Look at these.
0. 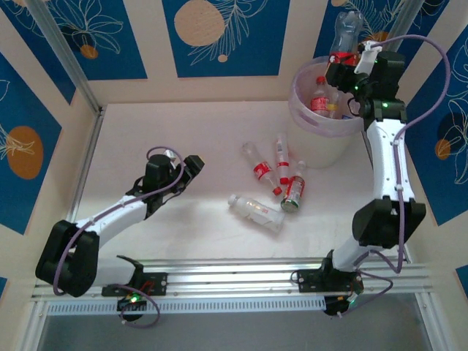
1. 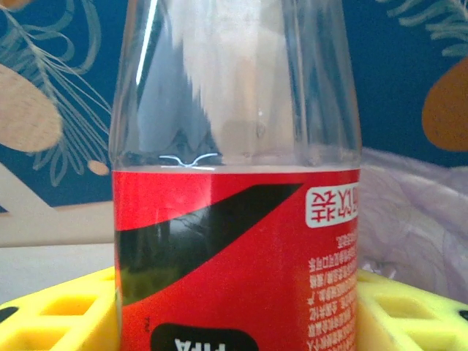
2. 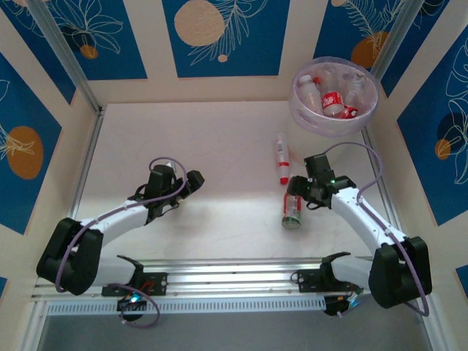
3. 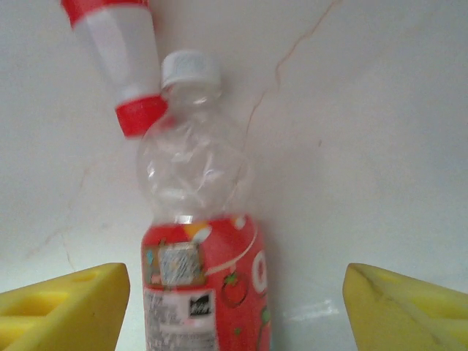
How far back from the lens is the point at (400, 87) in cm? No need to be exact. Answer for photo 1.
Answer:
33 centimetres
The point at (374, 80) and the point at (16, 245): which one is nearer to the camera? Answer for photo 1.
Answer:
The point at (374, 80)
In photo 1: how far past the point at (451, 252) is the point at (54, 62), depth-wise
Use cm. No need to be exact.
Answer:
14 centimetres
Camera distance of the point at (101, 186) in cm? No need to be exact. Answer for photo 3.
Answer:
19 centimetres
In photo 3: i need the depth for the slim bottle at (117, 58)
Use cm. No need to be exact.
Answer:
15 centimetres
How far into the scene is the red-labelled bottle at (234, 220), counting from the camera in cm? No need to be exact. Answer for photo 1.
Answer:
6 centimetres
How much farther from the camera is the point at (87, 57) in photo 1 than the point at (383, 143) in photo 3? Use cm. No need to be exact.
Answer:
20 centimetres
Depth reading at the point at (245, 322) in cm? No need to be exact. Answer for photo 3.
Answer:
12 centimetres
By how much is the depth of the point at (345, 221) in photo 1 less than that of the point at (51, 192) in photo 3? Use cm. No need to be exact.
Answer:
14 centimetres
